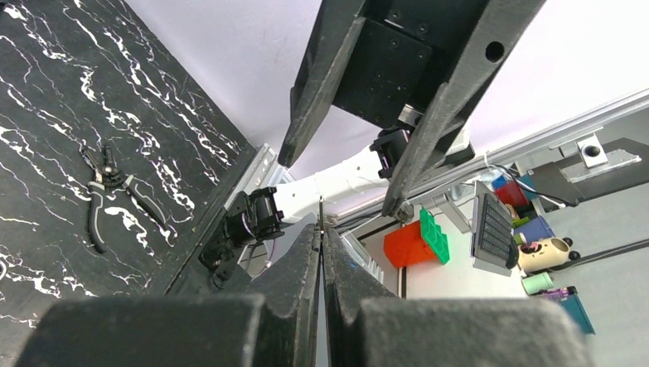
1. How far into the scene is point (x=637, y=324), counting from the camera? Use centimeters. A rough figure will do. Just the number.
219
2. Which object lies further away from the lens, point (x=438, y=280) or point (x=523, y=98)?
point (x=438, y=280)
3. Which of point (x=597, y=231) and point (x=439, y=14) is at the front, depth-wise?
point (x=439, y=14)
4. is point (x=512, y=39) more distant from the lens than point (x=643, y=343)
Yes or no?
no
